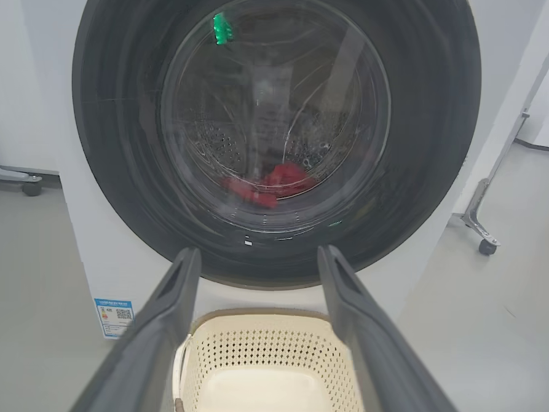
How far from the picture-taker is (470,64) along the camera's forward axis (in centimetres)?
30.6

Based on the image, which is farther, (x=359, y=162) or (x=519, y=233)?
(x=519, y=233)

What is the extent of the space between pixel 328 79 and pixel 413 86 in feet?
0.32

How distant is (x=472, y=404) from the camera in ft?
1.83

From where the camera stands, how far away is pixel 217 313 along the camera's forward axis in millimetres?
483

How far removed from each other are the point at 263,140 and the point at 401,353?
402 mm

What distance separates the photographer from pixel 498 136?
0.96m

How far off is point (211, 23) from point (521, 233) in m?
1.38

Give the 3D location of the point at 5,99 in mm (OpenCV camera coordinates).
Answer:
(-759, -303, 774)

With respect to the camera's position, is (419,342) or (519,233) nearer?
(419,342)

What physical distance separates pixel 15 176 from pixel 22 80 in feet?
1.01

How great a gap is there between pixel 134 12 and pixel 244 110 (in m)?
0.18

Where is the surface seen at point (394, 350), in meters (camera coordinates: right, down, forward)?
(0.025, 0.030, 0.064)

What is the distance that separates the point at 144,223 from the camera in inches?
14.81

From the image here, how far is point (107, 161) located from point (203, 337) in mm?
305

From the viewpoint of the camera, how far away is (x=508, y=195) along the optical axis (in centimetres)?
152.6

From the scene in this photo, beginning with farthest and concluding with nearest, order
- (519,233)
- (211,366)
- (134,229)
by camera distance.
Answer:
(519,233) > (211,366) > (134,229)

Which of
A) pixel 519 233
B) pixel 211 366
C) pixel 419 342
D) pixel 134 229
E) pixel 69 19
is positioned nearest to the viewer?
pixel 69 19

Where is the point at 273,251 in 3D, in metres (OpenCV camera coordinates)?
(-0.002, 0.064, 0.419)

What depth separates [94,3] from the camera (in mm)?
248

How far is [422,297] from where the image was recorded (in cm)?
79.8

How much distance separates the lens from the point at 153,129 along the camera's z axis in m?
0.36

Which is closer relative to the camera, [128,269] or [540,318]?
[128,269]
